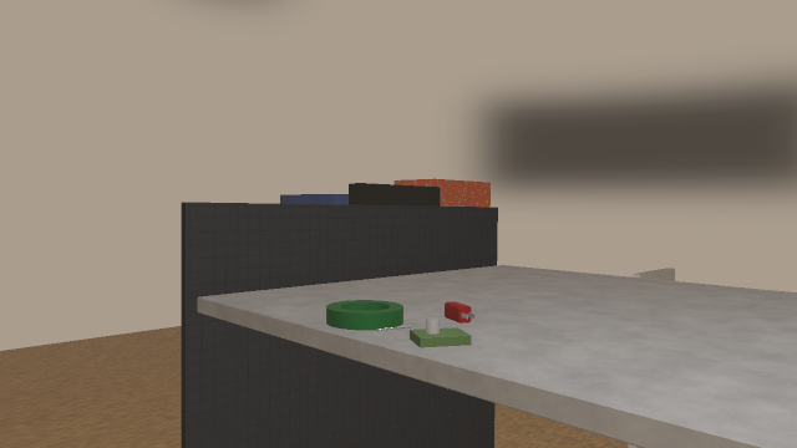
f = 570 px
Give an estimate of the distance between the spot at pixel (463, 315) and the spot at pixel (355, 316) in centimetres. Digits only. 16.5
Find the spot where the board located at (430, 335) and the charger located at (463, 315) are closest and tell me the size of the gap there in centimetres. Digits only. 7.5
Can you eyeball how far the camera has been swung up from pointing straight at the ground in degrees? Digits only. 88
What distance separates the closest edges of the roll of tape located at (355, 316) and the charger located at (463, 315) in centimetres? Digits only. 7.0
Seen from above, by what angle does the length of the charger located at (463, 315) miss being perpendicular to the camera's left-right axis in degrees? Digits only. 24
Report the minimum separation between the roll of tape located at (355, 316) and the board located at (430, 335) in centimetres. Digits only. 6.8
